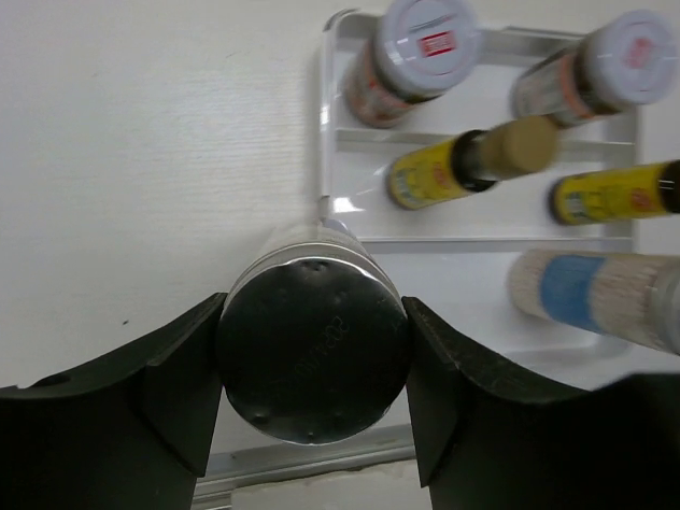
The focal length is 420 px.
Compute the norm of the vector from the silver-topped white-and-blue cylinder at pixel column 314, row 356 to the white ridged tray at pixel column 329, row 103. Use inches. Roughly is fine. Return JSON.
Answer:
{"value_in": 9}
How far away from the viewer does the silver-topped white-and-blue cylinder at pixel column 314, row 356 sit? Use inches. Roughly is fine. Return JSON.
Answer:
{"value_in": 5}
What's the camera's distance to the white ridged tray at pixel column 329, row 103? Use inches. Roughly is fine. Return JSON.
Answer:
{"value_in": 12}
